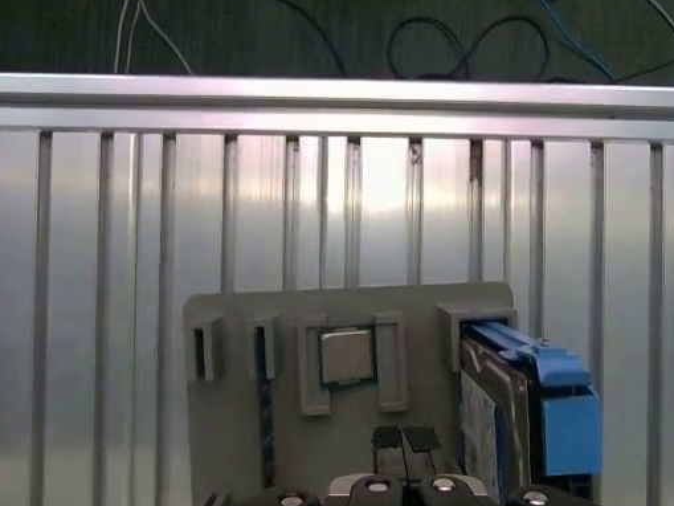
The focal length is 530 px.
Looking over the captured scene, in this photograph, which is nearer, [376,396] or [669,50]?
[376,396]

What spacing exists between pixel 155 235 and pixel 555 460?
269mm

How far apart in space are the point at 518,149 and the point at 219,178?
196 millimetres

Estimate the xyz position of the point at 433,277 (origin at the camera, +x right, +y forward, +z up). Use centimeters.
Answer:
(6.3, 33.7, -1.6)

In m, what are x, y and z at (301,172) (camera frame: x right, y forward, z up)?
(-0.023, 0.343, 0.052)

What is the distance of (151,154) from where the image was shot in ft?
1.138

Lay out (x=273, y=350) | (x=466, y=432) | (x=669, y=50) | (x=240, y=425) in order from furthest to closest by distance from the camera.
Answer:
(x=669, y=50), (x=240, y=425), (x=273, y=350), (x=466, y=432)

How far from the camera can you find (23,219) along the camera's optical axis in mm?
350

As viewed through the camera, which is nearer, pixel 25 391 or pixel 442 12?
pixel 25 391

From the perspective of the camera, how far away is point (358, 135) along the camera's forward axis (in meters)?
0.343

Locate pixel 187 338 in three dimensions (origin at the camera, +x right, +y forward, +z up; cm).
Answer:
(-8.8, 31.6, -5.0)

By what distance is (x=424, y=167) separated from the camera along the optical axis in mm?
340

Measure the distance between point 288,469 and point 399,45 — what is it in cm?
106.6

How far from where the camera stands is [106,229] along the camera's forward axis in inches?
13.79

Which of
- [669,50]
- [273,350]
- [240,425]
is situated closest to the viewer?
[273,350]

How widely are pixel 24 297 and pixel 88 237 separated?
2.22 inches

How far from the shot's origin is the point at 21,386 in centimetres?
34.8

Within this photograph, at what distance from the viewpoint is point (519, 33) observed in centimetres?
117.6

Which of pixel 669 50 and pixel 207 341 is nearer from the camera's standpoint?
pixel 207 341

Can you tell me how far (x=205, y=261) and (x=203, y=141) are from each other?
3.08 inches

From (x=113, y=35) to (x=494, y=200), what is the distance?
3.852ft

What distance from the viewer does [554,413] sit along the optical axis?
0.577ft

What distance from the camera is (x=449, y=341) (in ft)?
0.976
